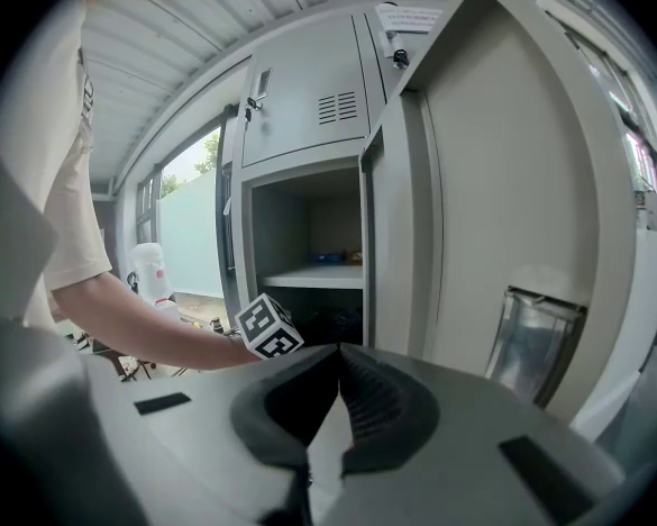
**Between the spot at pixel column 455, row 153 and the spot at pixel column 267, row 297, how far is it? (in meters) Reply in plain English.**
The estimated distance from the spot at pixel column 455, row 153 to the spot at pixel column 267, row 297 is 0.292 m.

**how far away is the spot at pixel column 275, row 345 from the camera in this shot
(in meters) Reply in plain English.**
The spot at pixel column 275, row 345 has a depth from the camera of 0.236 m.

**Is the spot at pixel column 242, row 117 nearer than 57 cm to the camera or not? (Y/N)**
Y

